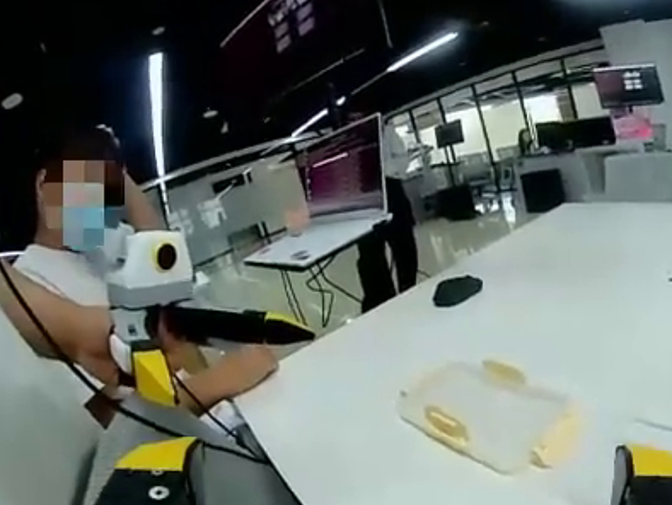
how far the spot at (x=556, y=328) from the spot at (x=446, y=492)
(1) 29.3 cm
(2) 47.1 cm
(1)
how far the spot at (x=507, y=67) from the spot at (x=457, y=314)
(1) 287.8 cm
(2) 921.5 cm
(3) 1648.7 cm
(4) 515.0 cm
(4)
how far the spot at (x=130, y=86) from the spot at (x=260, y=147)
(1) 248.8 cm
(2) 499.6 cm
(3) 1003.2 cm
(1)
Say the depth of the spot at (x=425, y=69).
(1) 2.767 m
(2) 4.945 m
(2)
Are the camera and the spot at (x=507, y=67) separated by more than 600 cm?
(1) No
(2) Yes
(1)
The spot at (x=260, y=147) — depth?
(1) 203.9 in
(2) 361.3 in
(1)
